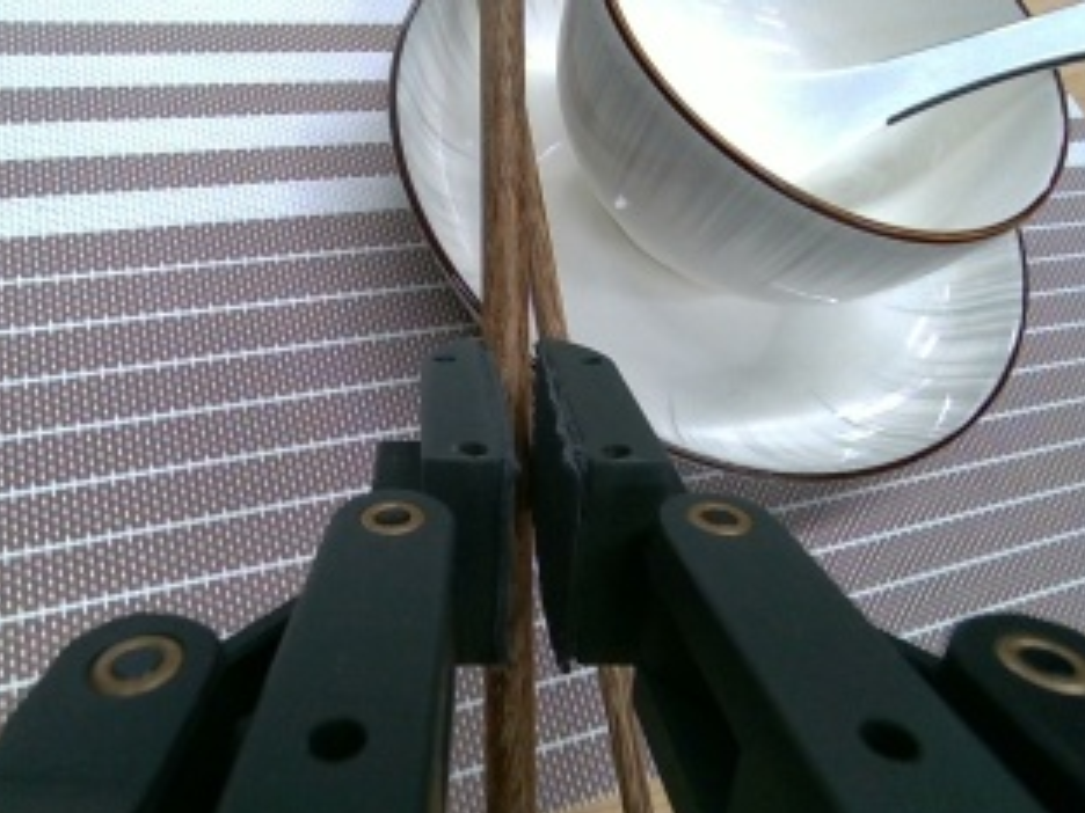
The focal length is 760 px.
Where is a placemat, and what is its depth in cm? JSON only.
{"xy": [95, 307], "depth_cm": 17.4}
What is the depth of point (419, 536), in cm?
7.3
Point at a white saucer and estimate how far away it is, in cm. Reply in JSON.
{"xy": [787, 390], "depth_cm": 20.3}
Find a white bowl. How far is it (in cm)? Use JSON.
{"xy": [766, 224], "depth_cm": 14.5}
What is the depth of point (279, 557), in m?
0.164
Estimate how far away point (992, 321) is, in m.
0.204
